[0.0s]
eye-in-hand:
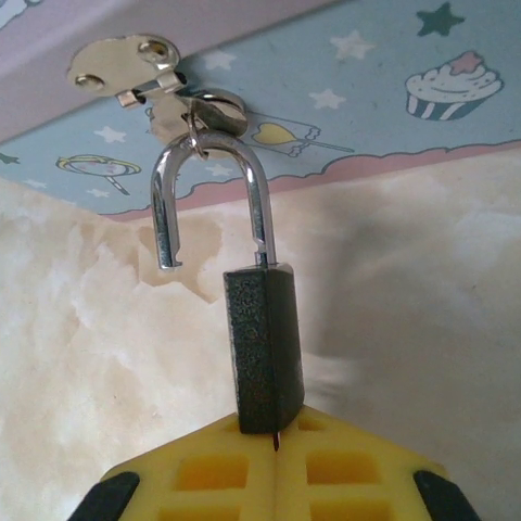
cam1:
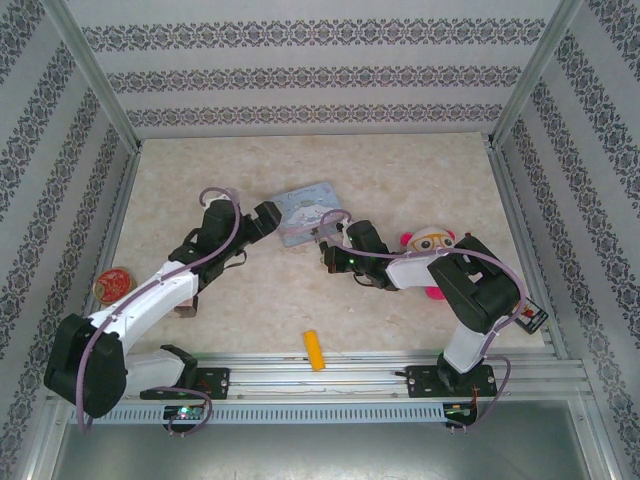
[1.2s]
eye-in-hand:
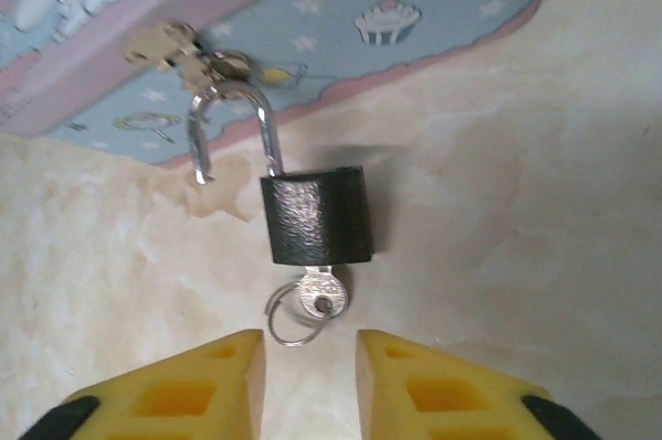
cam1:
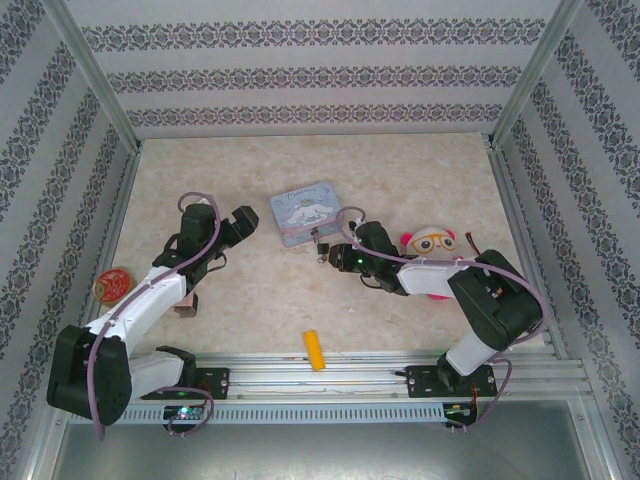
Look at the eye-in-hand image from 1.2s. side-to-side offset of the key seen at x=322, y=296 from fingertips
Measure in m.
0.004 m right
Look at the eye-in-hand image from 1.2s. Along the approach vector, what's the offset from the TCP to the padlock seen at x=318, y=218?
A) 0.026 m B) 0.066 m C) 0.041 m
C) 0.041 m
